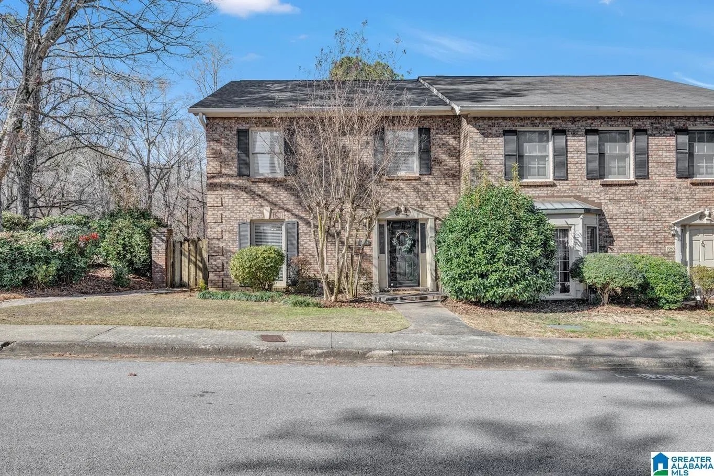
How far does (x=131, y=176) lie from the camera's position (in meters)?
23.4

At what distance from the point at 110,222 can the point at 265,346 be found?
11.8 meters

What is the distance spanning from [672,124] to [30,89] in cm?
1773

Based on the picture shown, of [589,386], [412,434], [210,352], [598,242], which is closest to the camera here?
[412,434]

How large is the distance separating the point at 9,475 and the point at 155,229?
1327 centimetres

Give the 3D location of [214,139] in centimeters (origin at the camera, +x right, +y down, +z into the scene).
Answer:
(-405, -279, 1485)

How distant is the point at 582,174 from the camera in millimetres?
14625

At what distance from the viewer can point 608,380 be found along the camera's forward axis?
21.8ft

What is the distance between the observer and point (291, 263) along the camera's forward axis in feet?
49.2

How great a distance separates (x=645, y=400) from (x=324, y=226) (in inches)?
323

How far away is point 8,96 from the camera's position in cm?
1576

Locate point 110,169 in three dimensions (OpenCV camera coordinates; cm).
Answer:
(-1063, -297, 2250)

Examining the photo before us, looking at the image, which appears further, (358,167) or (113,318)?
(358,167)

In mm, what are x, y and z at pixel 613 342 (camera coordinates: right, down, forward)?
(4274, 1749, 8695)

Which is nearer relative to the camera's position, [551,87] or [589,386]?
[589,386]

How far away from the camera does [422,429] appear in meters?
4.58

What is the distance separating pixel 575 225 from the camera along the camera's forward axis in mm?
14031

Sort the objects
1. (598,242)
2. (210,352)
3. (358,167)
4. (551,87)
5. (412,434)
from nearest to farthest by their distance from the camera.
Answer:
1. (412,434)
2. (210,352)
3. (358,167)
4. (598,242)
5. (551,87)

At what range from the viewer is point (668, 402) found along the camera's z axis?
5.64m

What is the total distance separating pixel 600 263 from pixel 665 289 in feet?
5.68

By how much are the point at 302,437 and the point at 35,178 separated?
2218 centimetres

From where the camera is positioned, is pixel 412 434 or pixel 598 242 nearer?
pixel 412 434

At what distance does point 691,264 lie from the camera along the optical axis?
14672 millimetres
